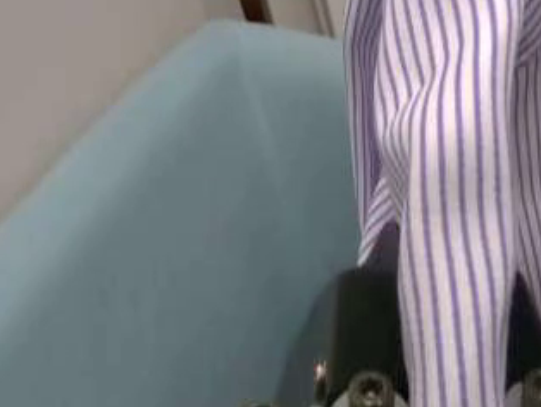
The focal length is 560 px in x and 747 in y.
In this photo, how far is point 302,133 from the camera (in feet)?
2.885

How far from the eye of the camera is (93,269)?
627 millimetres

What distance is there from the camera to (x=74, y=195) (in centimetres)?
64.7

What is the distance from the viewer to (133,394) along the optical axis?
2.139ft
